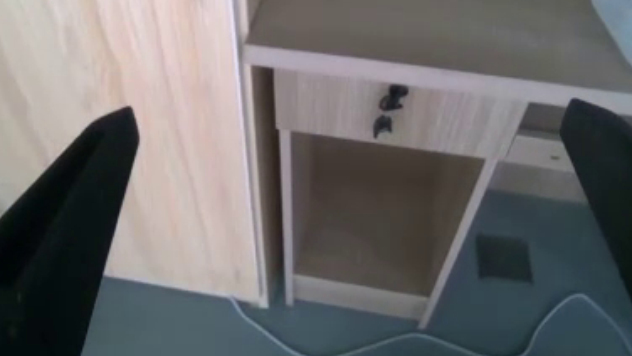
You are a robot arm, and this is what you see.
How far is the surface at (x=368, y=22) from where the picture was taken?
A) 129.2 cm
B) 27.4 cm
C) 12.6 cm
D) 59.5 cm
D) 59.5 cm
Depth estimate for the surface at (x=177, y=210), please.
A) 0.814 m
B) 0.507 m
A) 0.814 m
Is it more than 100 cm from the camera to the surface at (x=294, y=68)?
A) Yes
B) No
B) No
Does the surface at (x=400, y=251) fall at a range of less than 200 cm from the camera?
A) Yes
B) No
A) Yes
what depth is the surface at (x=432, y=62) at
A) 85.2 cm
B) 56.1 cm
B) 56.1 cm
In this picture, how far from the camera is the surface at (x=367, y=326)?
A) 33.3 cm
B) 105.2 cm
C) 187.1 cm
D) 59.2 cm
B) 105.2 cm
